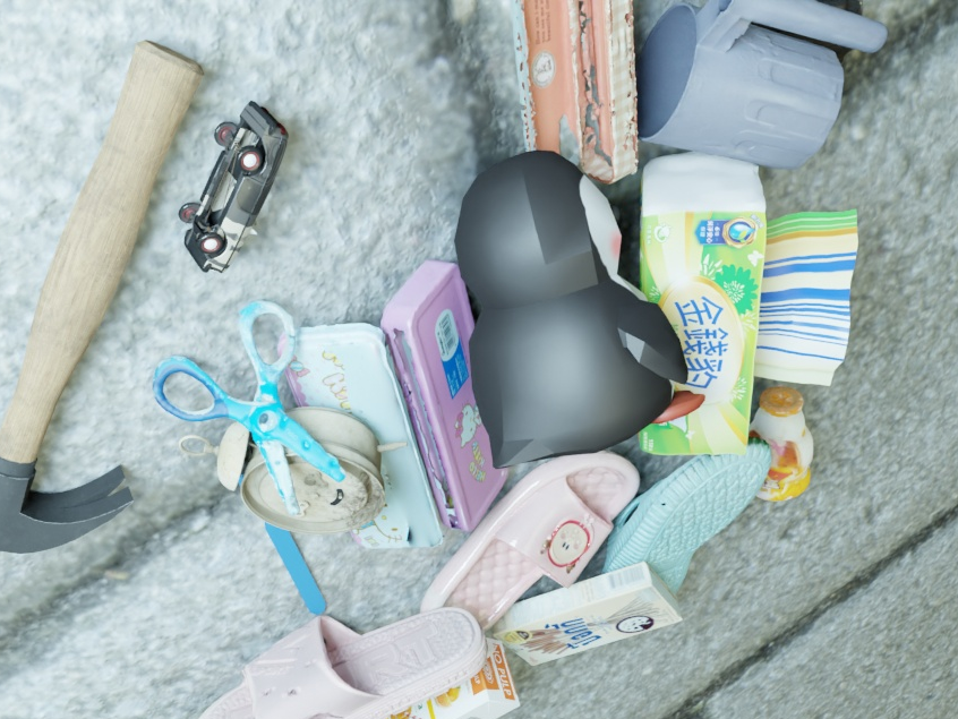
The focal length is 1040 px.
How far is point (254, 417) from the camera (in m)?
0.623
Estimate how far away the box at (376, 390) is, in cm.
72.2
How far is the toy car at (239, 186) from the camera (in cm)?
57.5
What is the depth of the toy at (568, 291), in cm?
65.0
